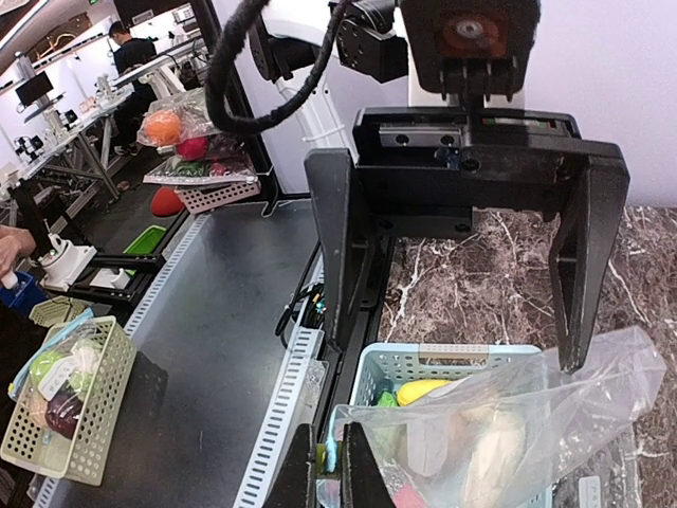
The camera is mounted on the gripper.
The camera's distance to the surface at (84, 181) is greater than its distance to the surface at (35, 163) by 588 millimeters.
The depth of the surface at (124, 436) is 466 millimeters.
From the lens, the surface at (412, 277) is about 573 millimeters away.
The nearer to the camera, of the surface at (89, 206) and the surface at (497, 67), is the surface at (497, 67).
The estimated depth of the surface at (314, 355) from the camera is 508 millimeters.
